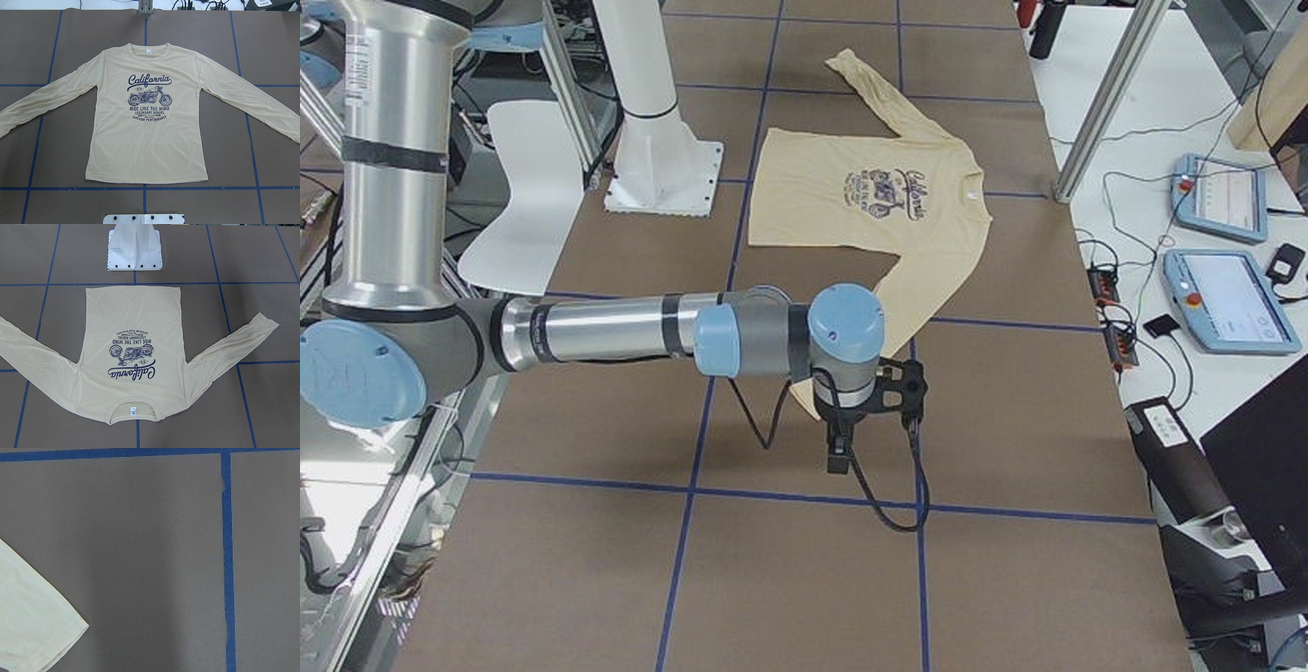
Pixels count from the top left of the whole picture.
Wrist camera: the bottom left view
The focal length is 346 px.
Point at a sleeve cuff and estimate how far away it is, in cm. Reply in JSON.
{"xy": [53, 647], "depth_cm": 37.1}
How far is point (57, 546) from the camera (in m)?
0.373
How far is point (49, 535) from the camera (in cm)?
37.4
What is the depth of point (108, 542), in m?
0.369
